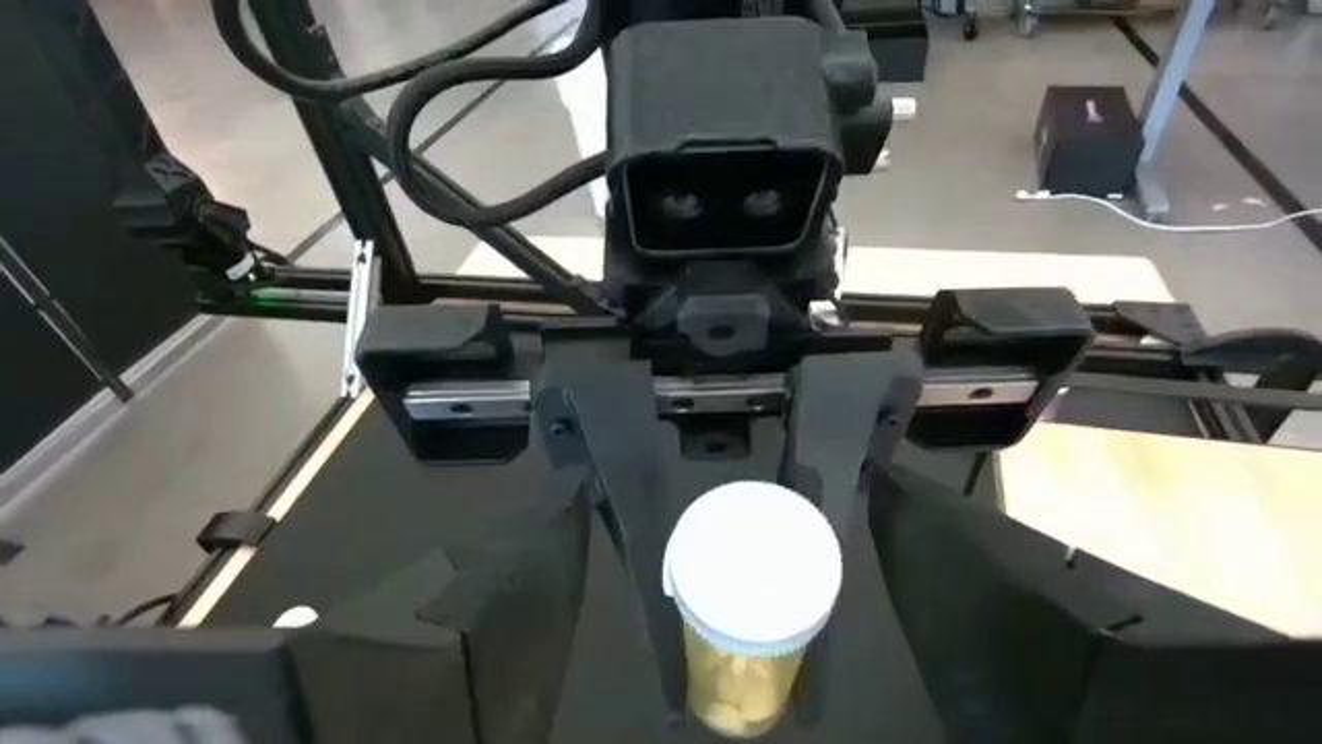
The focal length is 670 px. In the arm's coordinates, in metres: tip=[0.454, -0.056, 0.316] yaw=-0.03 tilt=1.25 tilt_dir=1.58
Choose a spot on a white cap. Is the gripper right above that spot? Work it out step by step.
White cap: at (754, 565)
Spot straight below the gripper: (728, 500)
Gap right in the image: about 0.003 m
Gap up in the image: about -0.011 m
Image right, in the arm's axes = (cos(yaw), sin(yaw)) = (cos(-0.03), sin(-0.03)) = (1.000, -0.030)
Image up, in the arm's axes = (-sin(yaw), cos(yaw)) = (0.030, 1.000)
Move = gap right * image right + gap up * image up = 0.003 * (1.000, -0.030) + (-0.011) * (0.030, 1.000) = (0.003, -0.011) m
Goal = tip + move = (0.454, -0.056) + (0.003, -0.011) = (0.457, -0.067) m
Length of the move = sqrt(0.003^2 + (-0.011)^2) = 0.011 m
Lined up (within 0.02 m)? 0.011 < 0.02, so yes
